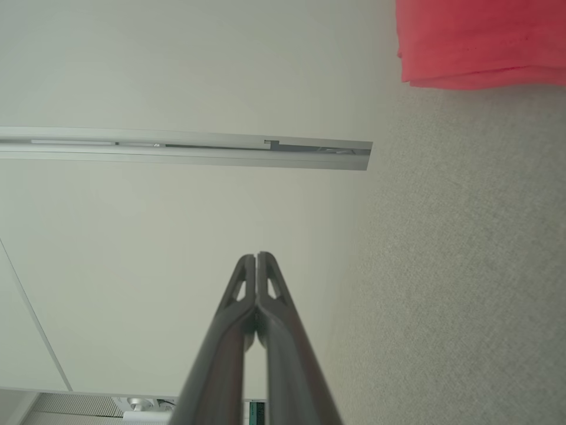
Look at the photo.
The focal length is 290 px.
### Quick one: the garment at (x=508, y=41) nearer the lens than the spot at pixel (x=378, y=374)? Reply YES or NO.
YES

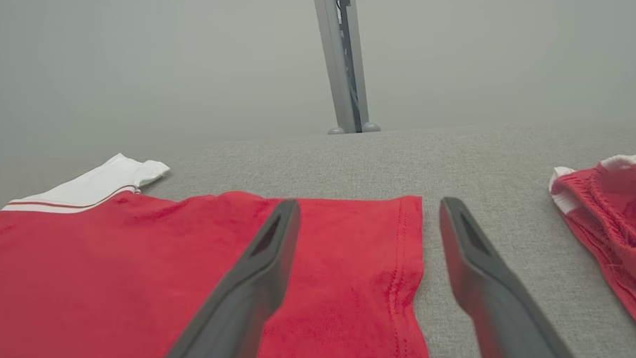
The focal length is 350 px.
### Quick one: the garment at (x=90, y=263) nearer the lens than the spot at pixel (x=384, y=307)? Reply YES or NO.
NO

